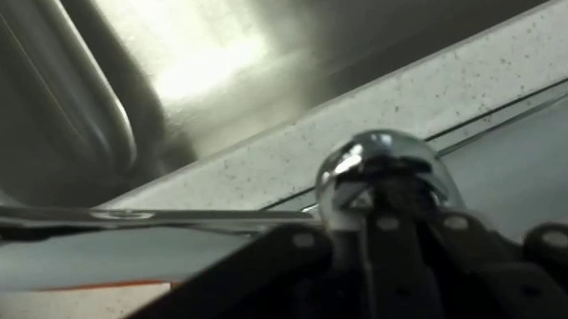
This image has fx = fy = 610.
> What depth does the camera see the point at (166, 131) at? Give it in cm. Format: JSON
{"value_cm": 42.7}
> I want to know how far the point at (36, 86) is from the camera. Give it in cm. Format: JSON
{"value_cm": 39.4}
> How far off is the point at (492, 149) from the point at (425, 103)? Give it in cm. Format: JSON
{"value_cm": 3.7}
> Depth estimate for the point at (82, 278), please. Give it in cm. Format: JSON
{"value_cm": 18.2}
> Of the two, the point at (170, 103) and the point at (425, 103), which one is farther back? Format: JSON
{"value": "point at (170, 103)"}
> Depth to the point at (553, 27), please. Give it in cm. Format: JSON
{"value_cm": 26.8}
